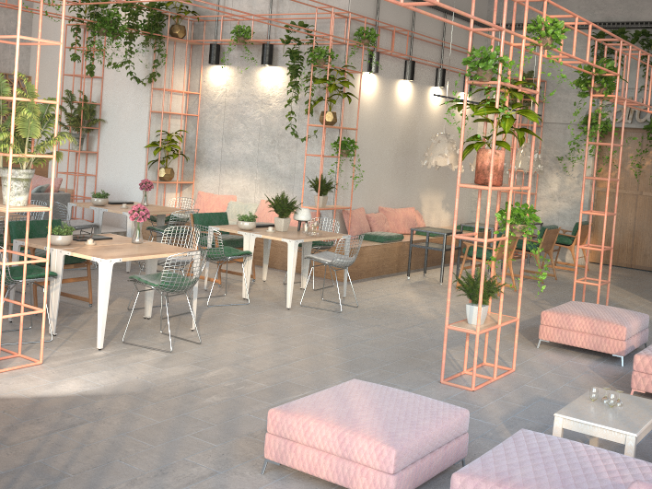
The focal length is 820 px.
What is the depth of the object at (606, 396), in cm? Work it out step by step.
Edge pixels: (589, 394), (622, 401)
Real size ≈ 22.2 cm
Apparent size = √((622 - 589)² + (401 - 394)²) = 34 px
Depth = focal length · real size / apparent size = 820 · 22.2 / 34 = 535.4 cm
